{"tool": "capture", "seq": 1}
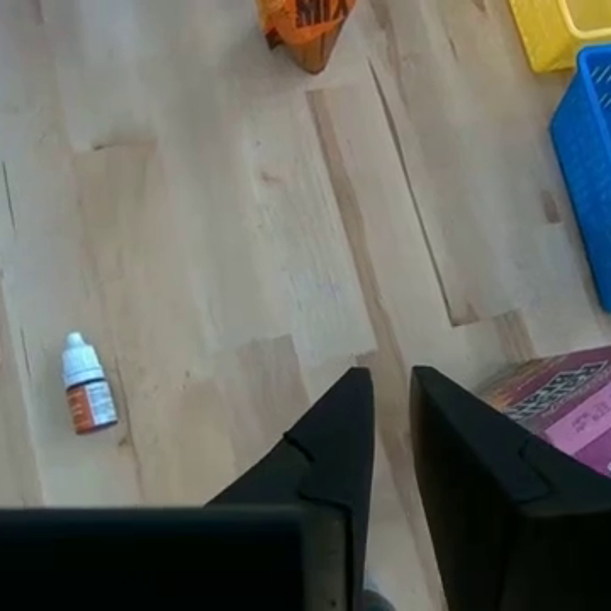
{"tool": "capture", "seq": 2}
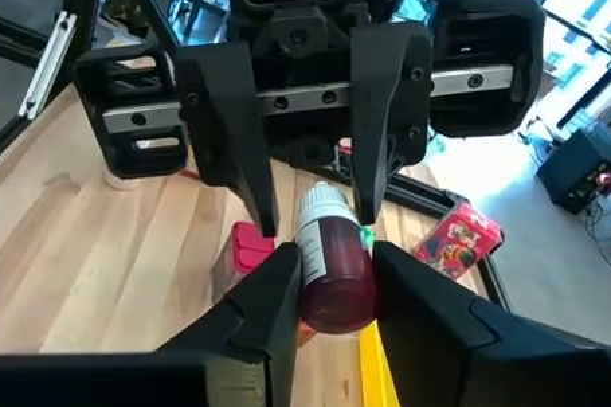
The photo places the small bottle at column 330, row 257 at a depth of 9.6 centimetres.
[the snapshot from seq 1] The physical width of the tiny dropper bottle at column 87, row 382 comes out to 1.8 centimetres.
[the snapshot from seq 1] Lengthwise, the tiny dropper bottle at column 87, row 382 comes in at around 4.8 centimetres.
